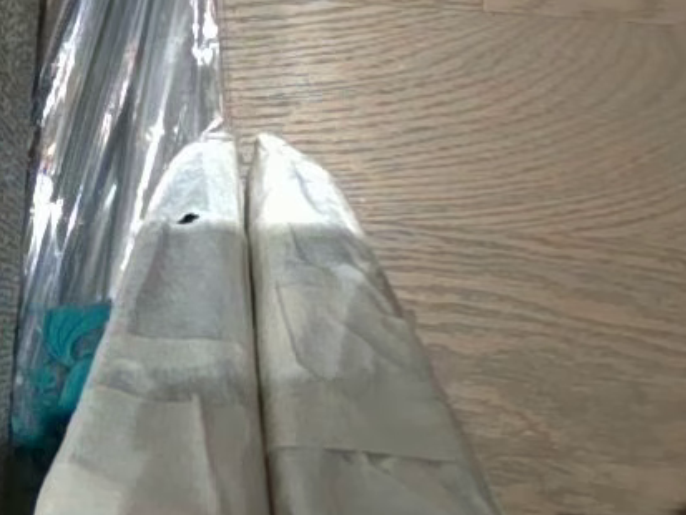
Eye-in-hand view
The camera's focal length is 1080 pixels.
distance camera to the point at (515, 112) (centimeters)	68.2
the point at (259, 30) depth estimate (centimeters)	65.9
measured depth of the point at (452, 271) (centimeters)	67.2
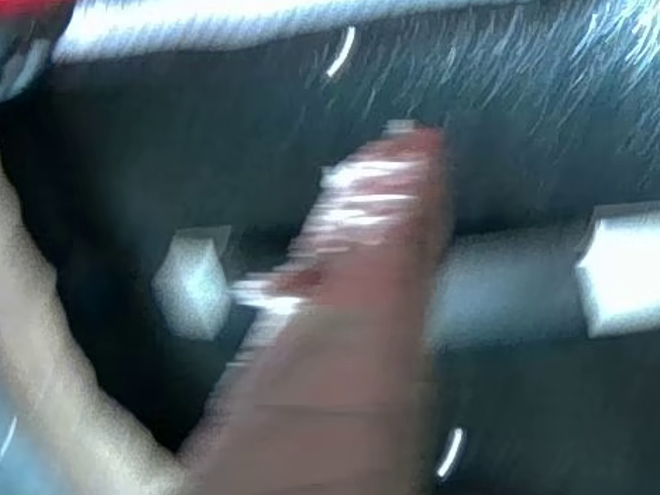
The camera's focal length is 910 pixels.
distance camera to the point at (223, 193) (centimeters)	33.9
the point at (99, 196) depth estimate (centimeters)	36.9
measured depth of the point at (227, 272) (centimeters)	35.3
